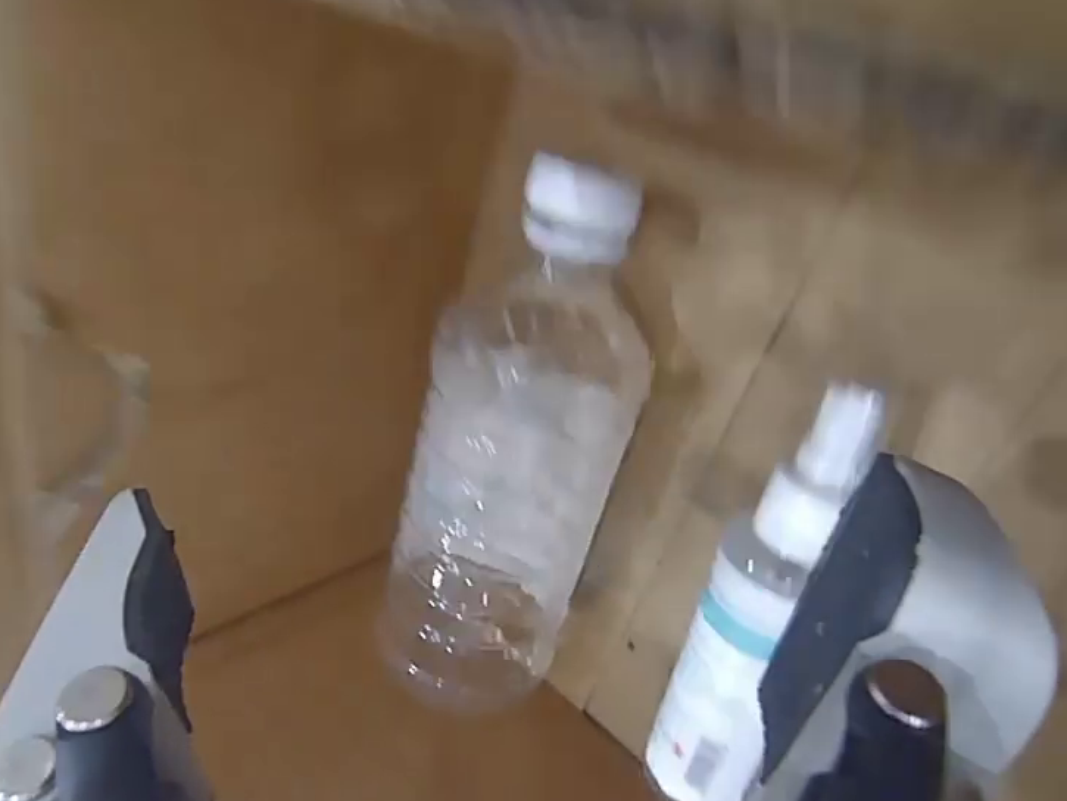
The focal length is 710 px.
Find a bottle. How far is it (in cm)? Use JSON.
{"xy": [543, 367], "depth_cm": 20.2}
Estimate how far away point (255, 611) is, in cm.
27.4
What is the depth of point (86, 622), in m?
0.096
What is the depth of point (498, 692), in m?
0.262
